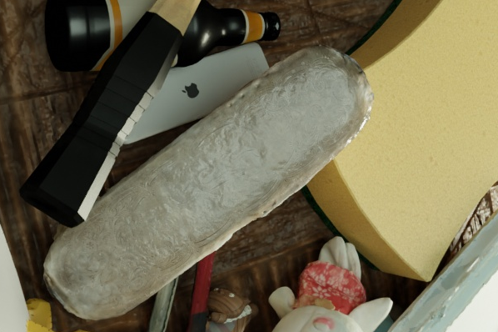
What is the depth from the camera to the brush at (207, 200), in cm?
55.3
